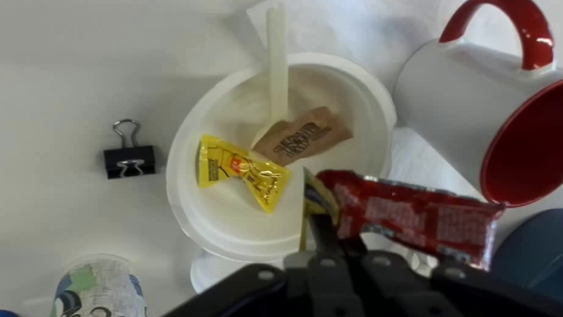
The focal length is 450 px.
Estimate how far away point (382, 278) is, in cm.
11.9
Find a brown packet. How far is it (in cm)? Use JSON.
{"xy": [306, 135], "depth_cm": 31.4}
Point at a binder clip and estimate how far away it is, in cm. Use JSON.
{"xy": [130, 159], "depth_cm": 29.9}
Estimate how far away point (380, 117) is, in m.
0.286
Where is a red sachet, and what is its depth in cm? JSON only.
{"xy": [419, 215], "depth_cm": 15.2}
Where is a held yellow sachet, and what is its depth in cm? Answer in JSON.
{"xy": [319, 199], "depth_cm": 16.7}
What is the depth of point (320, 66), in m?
0.248
